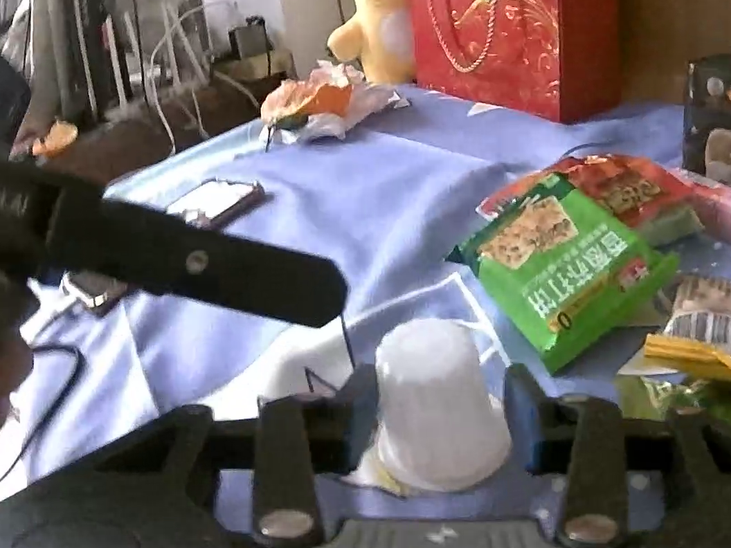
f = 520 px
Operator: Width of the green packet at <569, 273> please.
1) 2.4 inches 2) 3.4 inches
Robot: 1
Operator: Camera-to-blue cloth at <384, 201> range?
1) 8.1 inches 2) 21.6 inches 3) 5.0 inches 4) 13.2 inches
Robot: 4
